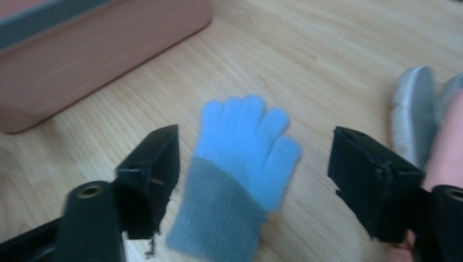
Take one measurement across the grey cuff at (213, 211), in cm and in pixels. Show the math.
Real size ~ 5.5 cm
Opposite edges: (183, 202), (260, 227)
Apparent size = sqrt((260 - 183)**2 + (227 - 202)**2) = 81 px
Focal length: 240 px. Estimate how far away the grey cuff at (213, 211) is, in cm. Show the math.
Distance = focal length * real size / apparent size = 240 * 5.5 / 81 = 16.3 cm
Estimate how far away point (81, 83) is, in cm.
21.6
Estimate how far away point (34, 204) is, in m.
0.179
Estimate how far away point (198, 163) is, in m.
0.179
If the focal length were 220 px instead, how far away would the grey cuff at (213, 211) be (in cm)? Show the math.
Distance = focal length * real size / apparent size = 220 * 5.5 / 81 = 14.9 cm
